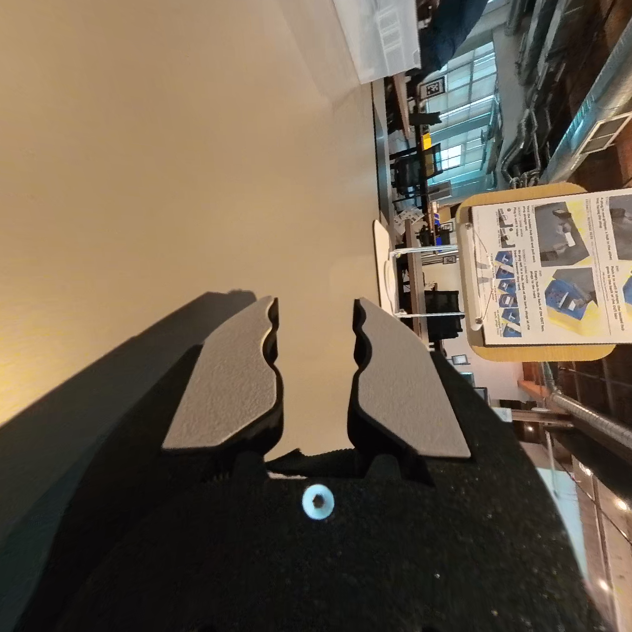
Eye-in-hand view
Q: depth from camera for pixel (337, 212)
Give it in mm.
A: 326 mm
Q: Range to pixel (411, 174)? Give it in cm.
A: 407.2 cm
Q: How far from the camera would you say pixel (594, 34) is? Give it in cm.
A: 369.7 cm
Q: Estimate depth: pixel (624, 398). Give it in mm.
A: 3874 mm
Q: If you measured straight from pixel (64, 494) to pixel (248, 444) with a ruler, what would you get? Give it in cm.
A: 6.6 cm
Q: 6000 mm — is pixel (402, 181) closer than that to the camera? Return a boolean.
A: true
